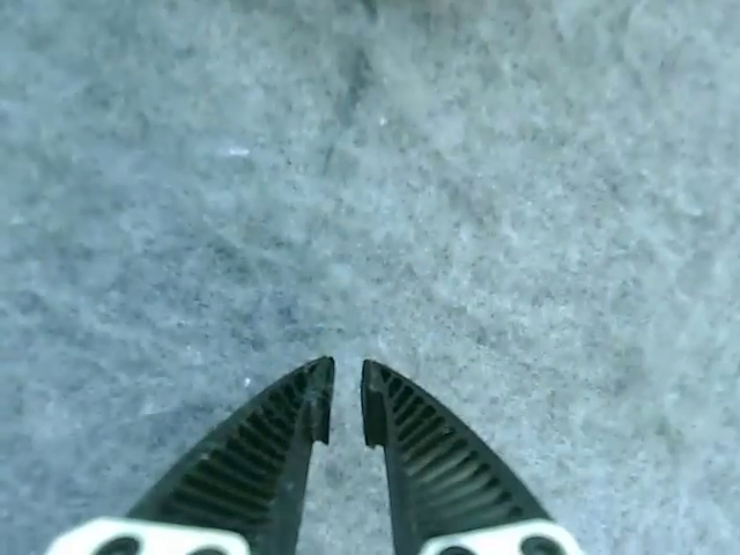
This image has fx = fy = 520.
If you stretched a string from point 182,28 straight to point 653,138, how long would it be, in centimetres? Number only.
13.0
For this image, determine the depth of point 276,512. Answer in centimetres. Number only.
8.2
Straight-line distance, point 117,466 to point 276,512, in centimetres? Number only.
5.9
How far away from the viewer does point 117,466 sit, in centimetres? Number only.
12.0
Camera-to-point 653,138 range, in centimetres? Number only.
15.0
